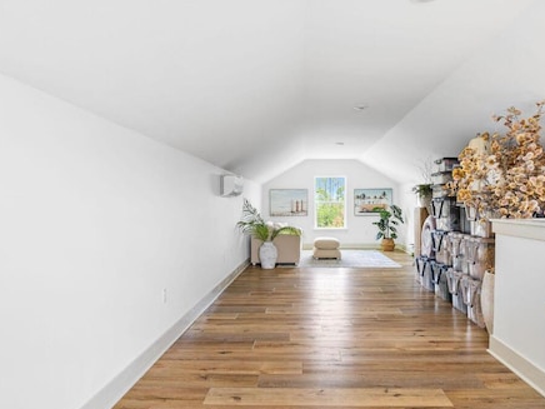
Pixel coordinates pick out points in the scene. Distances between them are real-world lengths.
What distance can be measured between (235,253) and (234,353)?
362 centimetres

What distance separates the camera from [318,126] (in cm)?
609

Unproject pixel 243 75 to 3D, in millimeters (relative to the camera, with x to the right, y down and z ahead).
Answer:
(-193, -842, 2966)

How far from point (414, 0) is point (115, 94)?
1.60 m

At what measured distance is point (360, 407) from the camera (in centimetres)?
239

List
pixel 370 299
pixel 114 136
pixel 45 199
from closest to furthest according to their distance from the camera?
pixel 45 199, pixel 114 136, pixel 370 299

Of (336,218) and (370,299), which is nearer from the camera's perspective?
(370,299)

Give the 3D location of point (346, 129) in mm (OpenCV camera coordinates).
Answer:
(1049, -1056, 6357)

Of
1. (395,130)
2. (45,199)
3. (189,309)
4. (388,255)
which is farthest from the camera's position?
(388,255)

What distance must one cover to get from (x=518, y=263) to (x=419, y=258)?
10.2 ft

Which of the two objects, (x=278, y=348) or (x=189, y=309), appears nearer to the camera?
(x=278, y=348)

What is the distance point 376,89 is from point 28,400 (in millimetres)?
3588

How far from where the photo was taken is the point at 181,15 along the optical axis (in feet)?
6.21

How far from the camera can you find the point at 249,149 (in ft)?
18.3

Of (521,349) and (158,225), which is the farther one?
(158,225)

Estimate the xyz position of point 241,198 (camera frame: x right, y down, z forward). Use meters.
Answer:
(-0.52, -0.10, 7.59)

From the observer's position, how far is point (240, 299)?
5108mm

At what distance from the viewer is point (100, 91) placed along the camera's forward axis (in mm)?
2117

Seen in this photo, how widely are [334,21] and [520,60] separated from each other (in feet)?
4.26

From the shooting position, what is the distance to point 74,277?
2.12 m

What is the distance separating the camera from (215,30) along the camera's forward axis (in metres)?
2.17

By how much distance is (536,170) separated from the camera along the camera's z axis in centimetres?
321

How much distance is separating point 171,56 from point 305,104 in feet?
8.66
